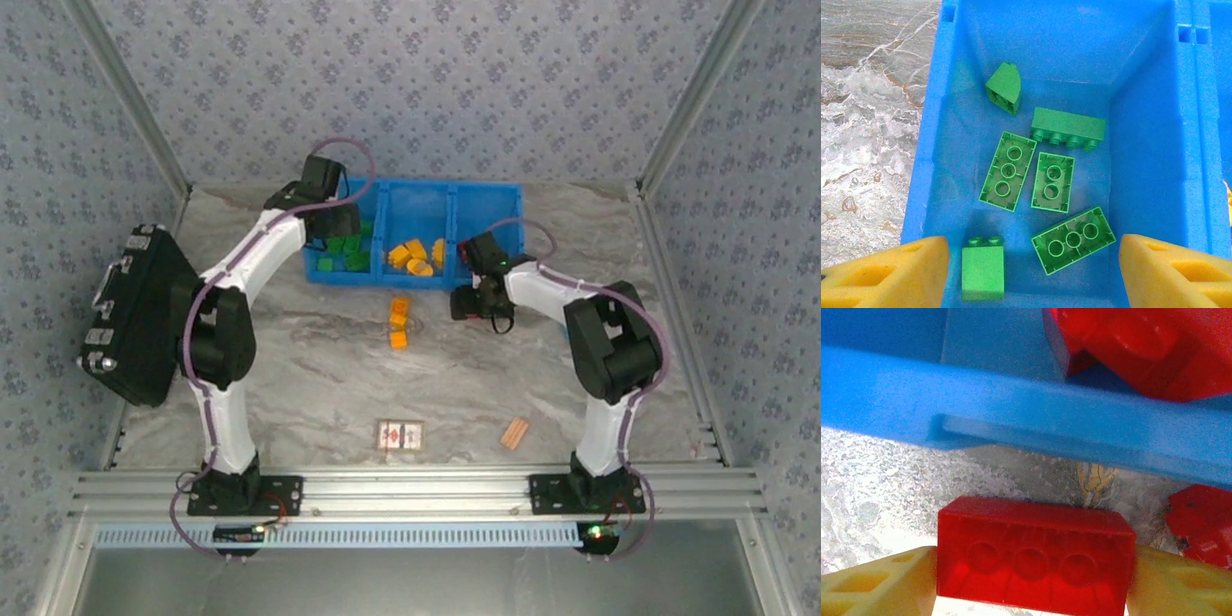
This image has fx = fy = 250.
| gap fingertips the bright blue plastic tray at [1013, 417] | 2.6 inches. |
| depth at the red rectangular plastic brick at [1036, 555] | 3.2 inches. |
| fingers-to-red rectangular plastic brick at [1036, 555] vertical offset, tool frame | Up by 0.4 inches. |
